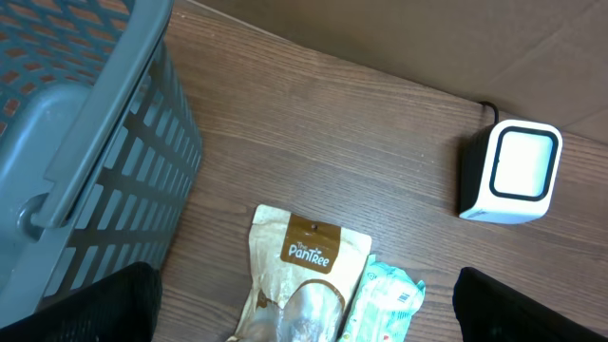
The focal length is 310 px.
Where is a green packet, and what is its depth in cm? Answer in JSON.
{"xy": [389, 297], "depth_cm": 37.4}
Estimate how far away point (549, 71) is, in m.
0.366
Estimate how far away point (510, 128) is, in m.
0.360
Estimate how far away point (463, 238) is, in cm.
41.7
